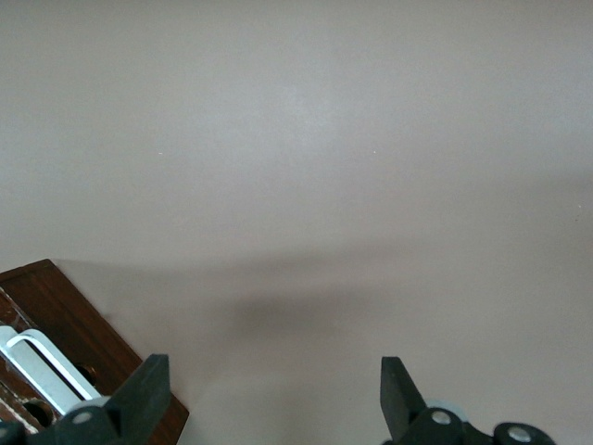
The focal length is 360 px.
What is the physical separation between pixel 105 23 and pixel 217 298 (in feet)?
1.445

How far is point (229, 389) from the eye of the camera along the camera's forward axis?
625mm

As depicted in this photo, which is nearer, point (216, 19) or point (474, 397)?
point (216, 19)

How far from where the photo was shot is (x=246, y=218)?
22.37 inches

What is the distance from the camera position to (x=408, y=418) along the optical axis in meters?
0.112

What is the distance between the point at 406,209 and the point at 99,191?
481 millimetres

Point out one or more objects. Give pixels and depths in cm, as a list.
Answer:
- handle (46, 366): 44.0 cm

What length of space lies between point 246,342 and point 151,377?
501 millimetres

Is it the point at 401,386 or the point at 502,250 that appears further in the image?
the point at 502,250

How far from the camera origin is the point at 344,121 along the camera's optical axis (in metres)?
0.543

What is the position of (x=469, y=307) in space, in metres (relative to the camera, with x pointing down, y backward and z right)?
(0.134, -0.602, 0.286)

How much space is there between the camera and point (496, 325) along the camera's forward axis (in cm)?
60.9

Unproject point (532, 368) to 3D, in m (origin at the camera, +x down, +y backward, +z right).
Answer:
(0.247, -0.626, 0.409)

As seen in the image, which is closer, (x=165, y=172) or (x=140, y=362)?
(x=165, y=172)

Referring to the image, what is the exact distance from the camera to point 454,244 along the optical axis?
0.581 metres

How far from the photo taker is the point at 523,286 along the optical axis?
1.958 ft

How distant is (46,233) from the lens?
0.567m

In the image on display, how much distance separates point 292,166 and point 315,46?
0.577 ft
